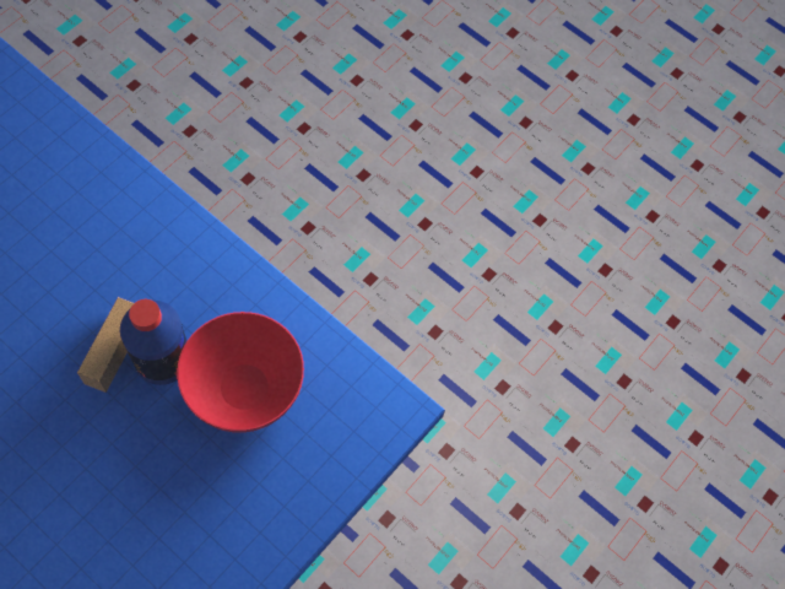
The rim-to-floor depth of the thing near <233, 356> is 55 millimetres.
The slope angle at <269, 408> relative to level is 40°.
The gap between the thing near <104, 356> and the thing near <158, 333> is 7 millimetres.
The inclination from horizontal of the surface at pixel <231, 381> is 0°.
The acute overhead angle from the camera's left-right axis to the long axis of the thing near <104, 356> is 69°.
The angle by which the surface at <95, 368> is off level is 0°.
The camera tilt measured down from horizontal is 66°.
